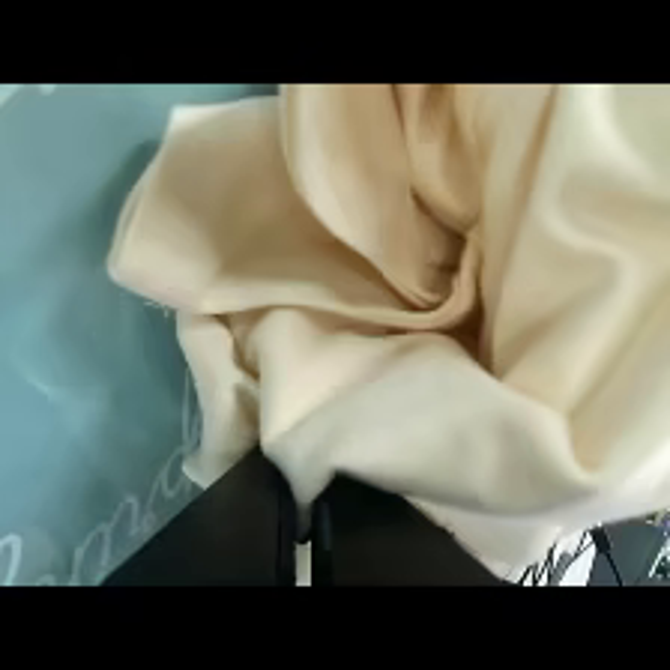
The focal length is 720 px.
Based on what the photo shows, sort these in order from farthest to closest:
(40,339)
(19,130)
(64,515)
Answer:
(64,515) → (40,339) → (19,130)

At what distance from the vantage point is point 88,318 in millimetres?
170

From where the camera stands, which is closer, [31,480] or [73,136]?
[73,136]

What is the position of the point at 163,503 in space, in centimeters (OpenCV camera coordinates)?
(-4.6, 4.8, 22.0)

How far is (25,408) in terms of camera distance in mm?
164

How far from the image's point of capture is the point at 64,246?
157 mm

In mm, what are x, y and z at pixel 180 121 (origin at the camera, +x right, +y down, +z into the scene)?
(-29, -50, 158)

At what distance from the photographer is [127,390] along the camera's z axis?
0.189m

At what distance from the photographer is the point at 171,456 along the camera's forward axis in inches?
8.43

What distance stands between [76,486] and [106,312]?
0.049 m

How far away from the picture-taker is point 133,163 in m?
0.162

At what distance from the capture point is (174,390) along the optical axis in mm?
204

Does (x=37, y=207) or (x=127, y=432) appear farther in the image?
(x=127, y=432)

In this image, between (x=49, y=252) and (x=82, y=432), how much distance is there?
1.98 inches

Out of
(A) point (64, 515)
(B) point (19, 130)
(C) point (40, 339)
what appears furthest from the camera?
(A) point (64, 515)

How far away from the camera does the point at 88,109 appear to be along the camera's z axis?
5.83 inches

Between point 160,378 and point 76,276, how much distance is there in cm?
4.4

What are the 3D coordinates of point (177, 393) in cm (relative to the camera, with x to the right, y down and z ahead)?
(-3.8, 1.3, 20.5)

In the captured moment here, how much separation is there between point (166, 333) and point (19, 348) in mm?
43

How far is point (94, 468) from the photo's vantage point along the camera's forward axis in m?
0.190

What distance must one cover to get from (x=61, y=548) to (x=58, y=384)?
5.1 cm

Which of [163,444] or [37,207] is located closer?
[37,207]
